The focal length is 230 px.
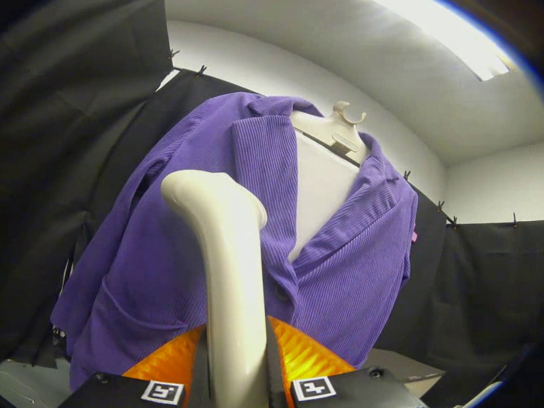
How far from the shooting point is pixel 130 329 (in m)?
0.162

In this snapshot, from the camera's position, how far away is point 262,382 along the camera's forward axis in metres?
0.073

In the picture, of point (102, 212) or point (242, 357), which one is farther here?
point (102, 212)

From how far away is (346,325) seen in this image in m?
0.242

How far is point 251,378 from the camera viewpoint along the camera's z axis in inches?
2.91

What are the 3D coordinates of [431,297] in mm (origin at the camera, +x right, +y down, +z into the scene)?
(1019, 602, 1068)

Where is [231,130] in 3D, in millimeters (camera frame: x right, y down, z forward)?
(-49, -109, 282)

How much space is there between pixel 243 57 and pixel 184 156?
7.862ft

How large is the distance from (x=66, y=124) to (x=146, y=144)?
46.8cm

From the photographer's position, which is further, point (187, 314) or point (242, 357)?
point (187, 314)

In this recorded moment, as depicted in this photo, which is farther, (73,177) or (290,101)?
(73,177)

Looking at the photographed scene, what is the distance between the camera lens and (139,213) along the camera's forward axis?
0.203 metres

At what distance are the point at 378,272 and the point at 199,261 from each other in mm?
238

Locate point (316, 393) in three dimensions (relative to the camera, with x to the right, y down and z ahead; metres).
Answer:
(0.018, 0.071, 0.051)

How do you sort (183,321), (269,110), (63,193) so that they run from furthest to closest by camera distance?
(63,193)
(269,110)
(183,321)

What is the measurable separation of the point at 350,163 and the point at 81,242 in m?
0.994

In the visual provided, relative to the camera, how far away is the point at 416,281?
107.2cm

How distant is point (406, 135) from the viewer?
91.20 inches

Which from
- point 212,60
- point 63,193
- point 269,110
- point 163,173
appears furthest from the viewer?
point 212,60

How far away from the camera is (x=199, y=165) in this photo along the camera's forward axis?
0.255m

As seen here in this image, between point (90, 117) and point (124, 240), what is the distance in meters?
0.842

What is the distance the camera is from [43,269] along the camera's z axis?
52.8 cm

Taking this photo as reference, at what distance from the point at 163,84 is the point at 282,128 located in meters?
1.307
